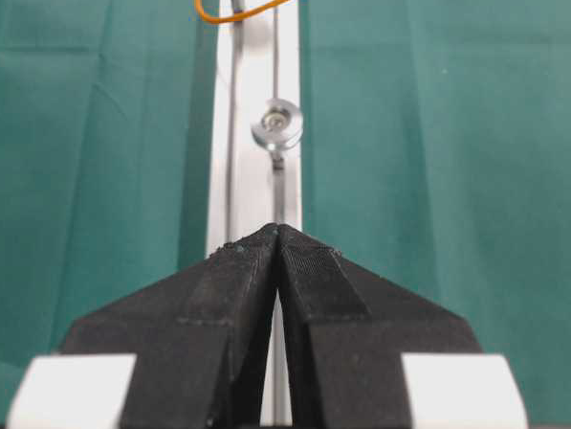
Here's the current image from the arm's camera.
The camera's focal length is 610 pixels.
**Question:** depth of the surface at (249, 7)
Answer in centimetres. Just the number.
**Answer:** 49.4

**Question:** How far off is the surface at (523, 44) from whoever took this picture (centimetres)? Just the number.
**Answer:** 48.0

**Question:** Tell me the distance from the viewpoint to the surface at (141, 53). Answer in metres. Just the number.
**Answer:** 0.475

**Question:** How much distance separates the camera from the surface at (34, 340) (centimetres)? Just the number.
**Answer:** 36.8

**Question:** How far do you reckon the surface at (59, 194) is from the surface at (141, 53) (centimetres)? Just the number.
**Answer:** 13.5

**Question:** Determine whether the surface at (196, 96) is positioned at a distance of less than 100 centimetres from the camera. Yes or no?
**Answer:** Yes

